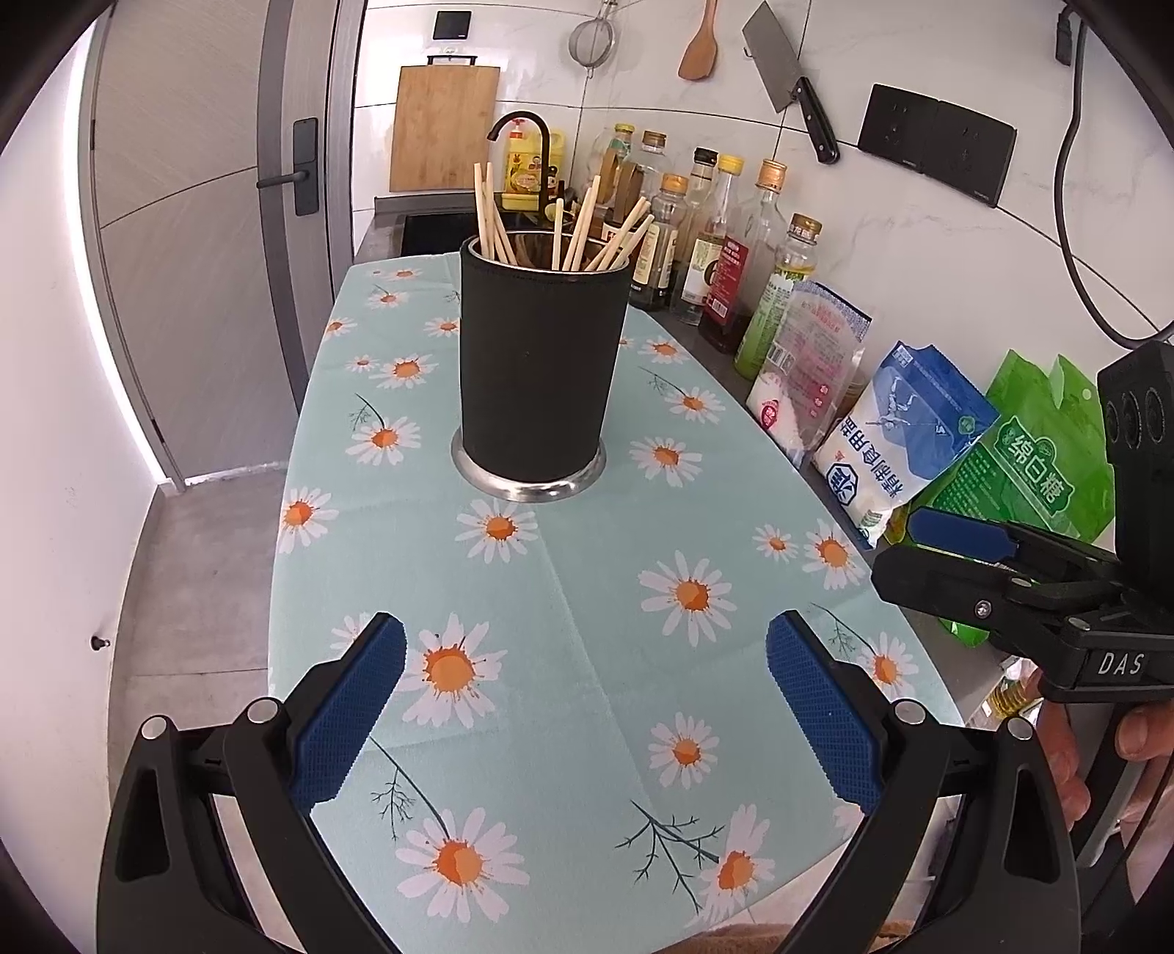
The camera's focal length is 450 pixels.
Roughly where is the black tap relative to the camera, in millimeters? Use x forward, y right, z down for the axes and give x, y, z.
(944, -113, -723)
